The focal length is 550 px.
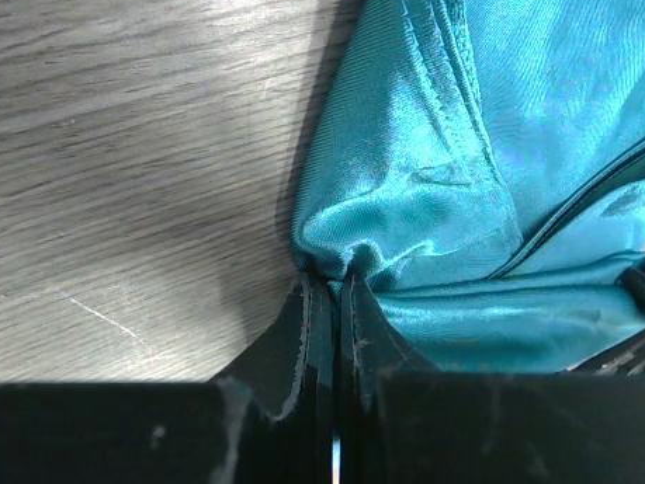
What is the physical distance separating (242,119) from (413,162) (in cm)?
4.8

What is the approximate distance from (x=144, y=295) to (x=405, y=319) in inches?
3.38

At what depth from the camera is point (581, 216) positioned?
0.206m

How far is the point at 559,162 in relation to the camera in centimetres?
18.0

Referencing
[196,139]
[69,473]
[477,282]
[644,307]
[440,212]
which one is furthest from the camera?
[644,307]

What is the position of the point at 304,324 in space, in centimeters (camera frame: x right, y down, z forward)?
(-0.3, 1.5, 10.4)

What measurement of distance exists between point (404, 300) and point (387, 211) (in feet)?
0.138

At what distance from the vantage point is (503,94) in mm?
145

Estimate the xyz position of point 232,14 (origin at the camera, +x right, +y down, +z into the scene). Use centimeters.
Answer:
(-1.6, -4.0, 9.5)

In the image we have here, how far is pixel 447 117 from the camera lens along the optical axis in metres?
0.133

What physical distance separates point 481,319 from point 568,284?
0.177 ft

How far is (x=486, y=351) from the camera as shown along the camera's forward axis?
20.8cm

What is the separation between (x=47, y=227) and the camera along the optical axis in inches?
4.02

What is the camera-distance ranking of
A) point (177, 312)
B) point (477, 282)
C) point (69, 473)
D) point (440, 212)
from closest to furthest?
point (69, 473) < point (177, 312) < point (440, 212) < point (477, 282)

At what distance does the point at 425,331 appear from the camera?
0.187 metres

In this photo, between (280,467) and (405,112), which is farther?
(405,112)

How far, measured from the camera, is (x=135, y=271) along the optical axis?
11.9 centimetres

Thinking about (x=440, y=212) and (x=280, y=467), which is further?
(x=440, y=212)

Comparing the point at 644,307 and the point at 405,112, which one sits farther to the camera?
the point at 644,307

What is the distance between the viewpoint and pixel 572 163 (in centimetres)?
18.4

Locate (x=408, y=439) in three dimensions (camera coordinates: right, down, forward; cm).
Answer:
(0.5, 1.2, 3.2)

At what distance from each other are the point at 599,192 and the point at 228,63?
0.163 meters

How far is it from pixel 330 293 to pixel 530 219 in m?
0.101
